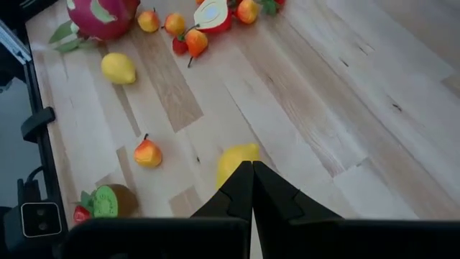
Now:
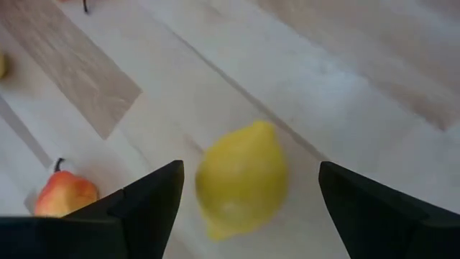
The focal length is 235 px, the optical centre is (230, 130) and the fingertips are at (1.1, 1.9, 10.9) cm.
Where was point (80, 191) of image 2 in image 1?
[156, 153]
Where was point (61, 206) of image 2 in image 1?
[148, 156]
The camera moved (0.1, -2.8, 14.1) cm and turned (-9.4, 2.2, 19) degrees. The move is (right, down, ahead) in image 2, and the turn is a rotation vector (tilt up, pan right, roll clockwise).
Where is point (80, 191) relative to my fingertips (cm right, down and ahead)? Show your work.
Same point in image 1: (156, 153)
Lens distortion: small
Corrected for the turn = (156, 153) rotated by (9.4, -2.2, -19) degrees = (152, 139)
Shift in x = 152 - 80 = 72 px
Pixels from centre = 152 - 230 = -78 px
Depth = (focal length × move right - pixels from centre × move ahead) / shift = (235 × 0.1 - (-78) × 14.1) / 72 = (23.5 - (-1099.8)) / 72 = 1123.3 / 72 = 15.6 cm
Right of the camera ≈ -10.1 cm
Down from the camera ≈ 4.1 cm
Offset = (right, down, depth) - fingertips = (-10.1, 4.1, 15.6) - (1.1, 1.9, 10.9) = (-11.2, 2.2, 4.7) cm
Between the fingers? no
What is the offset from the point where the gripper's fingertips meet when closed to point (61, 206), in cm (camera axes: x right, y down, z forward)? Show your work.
Same point in image 1: (148, 156)
Lens distortion: small
Corrected for the turn = (148, 156) rotated by (9.4, -2.2, -19) degrees = (146, 145)
Shift in x = 146 - 61 = 85 px
Pixels from centre = 146 - 230 = -84 px
Depth = (focal length × move right - pixels from centre × move ahead) / shift = (235 × 0.1 - (-84) × 14.1) / 85 = (23.5 - (-1184.4)) / 85 = 1207.9 / 85 = 14.2 cm
Right of the camera ≈ -10.4 cm
Down from the camera ≈ 4.6 cm
Offset = (right, down, depth) - fingertips = (-10.4, 4.6, 14.2) - (1.1, 1.9, 10.9) = (-11.5, 2.7, 3.3) cm
Between the fingers? no
